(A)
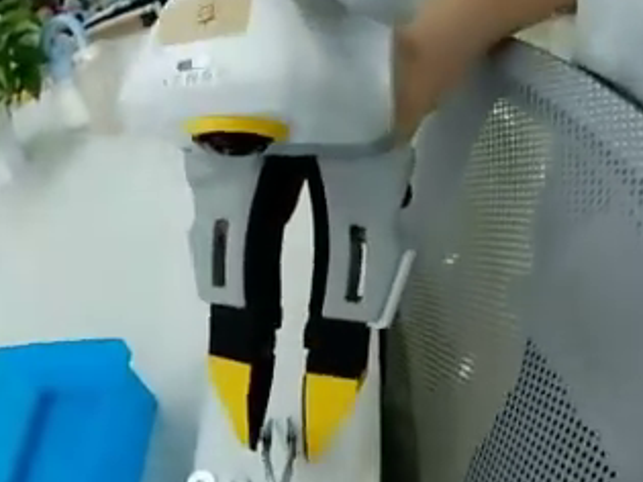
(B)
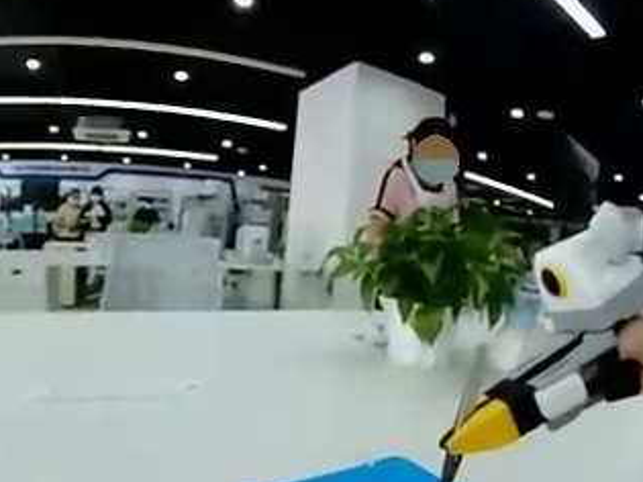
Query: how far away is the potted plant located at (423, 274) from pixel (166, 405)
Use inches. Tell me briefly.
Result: They're about 19.3 inches apart.
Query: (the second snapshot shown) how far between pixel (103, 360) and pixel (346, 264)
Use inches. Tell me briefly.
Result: Best guess: 19.5 inches.
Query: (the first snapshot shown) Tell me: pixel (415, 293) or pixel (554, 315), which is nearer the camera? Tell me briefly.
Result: It's pixel (554, 315).
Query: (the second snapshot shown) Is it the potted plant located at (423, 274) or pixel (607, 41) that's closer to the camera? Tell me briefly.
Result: The closer one is the potted plant located at (423, 274).
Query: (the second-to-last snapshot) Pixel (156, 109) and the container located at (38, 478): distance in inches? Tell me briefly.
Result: My estimate is 9.8 inches.
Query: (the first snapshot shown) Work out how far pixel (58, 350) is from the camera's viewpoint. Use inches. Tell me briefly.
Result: The depth is 8.6 inches.
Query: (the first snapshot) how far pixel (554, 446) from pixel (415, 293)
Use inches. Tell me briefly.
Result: About 5.7 inches apart.
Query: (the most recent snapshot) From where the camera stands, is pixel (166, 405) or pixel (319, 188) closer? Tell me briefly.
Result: Pixel (166, 405) is nearer the lens.
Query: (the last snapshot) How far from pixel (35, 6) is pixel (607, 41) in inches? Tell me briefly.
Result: Looks like 161.6 inches.
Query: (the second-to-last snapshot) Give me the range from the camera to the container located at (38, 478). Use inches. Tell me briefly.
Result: Around 7.8 inches.
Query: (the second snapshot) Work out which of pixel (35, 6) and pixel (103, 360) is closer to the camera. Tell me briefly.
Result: Closer: pixel (103, 360)
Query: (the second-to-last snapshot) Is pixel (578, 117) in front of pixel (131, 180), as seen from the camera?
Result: Yes.
